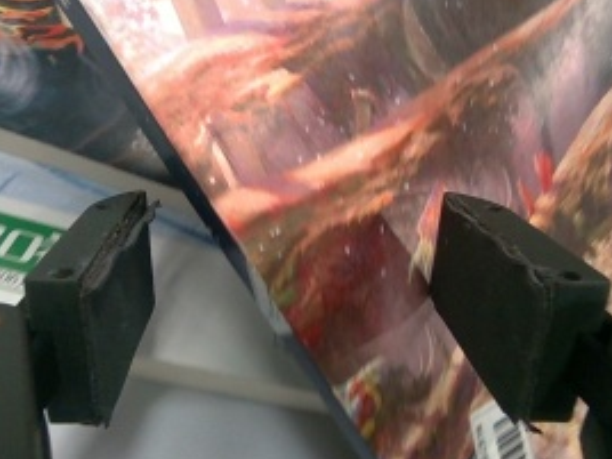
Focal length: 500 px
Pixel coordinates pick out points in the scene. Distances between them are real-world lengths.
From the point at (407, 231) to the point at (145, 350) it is 0.06 m.
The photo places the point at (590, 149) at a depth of 0.15 m.
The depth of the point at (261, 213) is 0.09 m.
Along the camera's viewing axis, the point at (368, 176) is 0.10 m out.
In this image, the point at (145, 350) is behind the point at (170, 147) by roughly 0.03 m.
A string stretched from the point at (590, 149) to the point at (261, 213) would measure 0.11 m.
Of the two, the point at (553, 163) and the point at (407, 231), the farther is the point at (553, 163).
